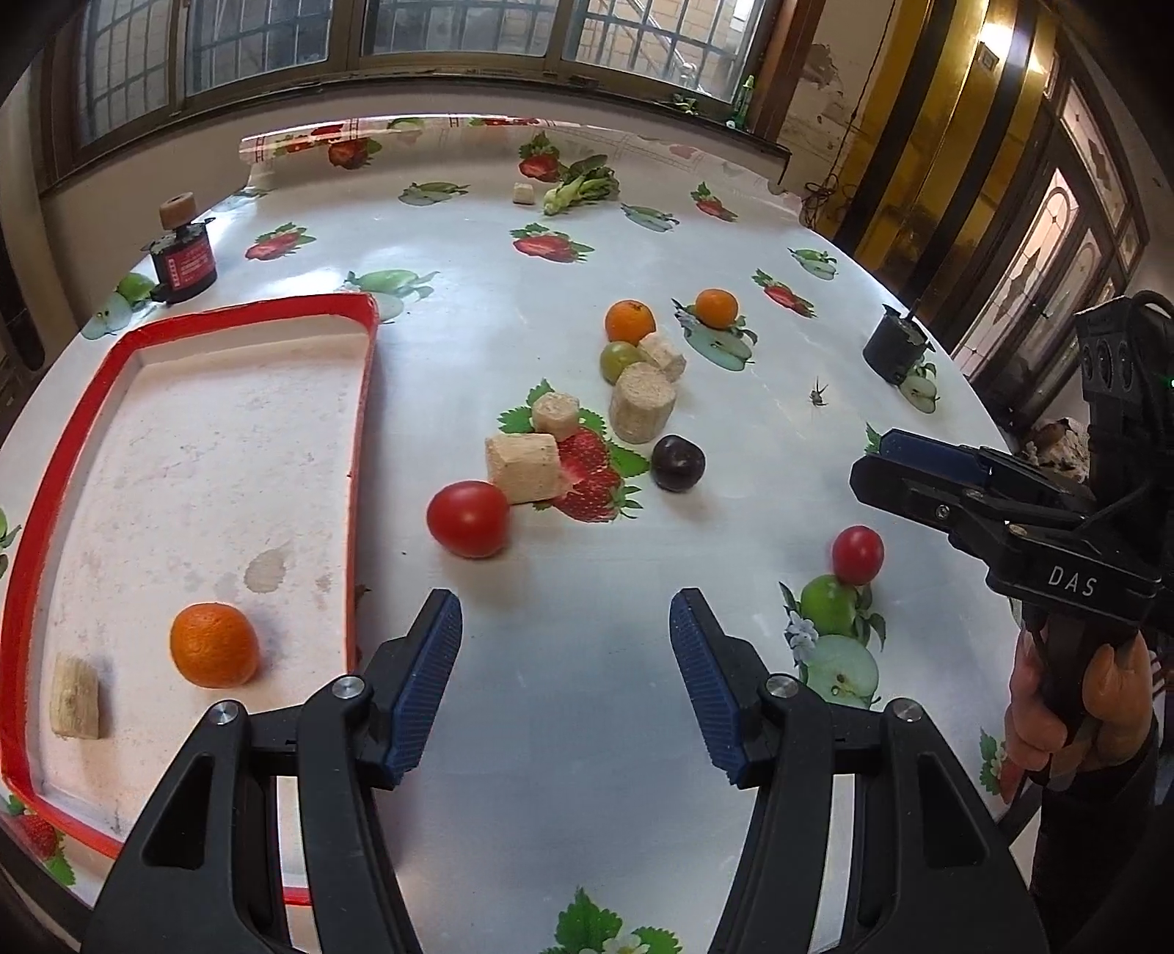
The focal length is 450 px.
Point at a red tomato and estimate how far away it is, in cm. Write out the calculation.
Pixel: (470, 511)
Edges: (426, 519), (508, 519)
Apparent span = 508 − 426 = 82 px
Actual span ≈ 3.3 cm
Depth = focal length × actual span / apparent span = 450 × 3.3 / 82 = 18.1 cm
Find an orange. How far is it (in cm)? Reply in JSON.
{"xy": [213, 641], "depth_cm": 11.3}
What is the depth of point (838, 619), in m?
0.201
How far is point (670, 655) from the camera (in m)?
0.178
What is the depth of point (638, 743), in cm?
15.3
